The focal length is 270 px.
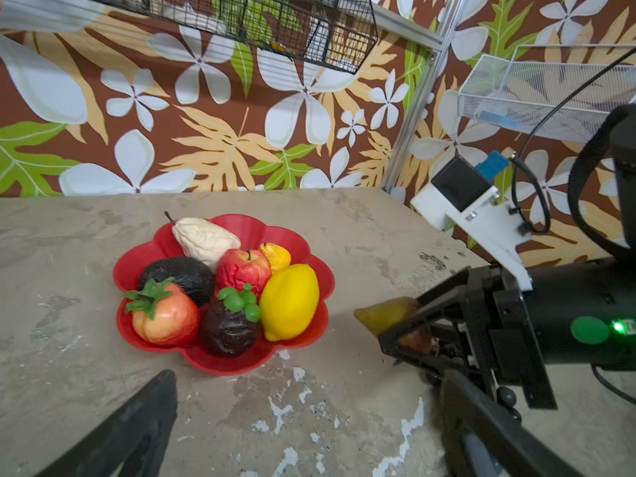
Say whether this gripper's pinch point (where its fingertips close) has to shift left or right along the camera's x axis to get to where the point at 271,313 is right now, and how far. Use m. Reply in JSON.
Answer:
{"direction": "left", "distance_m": 0.046}

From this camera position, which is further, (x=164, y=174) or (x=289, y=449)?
(x=164, y=174)

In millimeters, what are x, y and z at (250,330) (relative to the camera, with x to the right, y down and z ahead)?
(-70, 87, 272)

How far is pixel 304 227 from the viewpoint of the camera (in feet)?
1.818

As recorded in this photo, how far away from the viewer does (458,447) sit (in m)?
0.086

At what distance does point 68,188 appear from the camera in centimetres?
47.2

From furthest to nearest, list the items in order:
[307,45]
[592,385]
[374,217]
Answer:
[374,217] > [307,45] > [592,385]

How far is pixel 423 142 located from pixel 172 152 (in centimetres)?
68.8

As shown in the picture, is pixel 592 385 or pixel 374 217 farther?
pixel 374 217

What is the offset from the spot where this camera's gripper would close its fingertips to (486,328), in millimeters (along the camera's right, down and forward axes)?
(106, 1, 72)

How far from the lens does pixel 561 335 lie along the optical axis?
16.1 cm

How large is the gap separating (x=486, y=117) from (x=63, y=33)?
75.0 centimetres

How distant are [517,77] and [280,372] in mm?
745

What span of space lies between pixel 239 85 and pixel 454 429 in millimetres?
602

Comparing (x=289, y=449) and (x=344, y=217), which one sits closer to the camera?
(x=289, y=449)

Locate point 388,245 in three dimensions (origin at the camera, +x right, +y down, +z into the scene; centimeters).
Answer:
(15.1, 1.3, 58.0)

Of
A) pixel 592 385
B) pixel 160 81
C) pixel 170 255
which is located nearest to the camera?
pixel 170 255

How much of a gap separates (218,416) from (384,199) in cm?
67.1

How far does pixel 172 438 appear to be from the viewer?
0.736ft

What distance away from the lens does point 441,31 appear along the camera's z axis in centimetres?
71.6

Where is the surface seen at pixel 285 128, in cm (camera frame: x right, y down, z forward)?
(-7.9, -24.7, 63.8)

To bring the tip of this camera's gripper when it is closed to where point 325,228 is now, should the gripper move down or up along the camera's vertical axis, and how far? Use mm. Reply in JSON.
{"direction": "up", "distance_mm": 70}

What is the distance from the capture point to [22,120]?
15.64 inches

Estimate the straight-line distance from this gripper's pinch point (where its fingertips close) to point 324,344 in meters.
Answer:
0.256

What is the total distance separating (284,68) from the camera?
564 mm

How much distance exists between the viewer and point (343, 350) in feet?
1.112

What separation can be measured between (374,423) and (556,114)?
0.577m
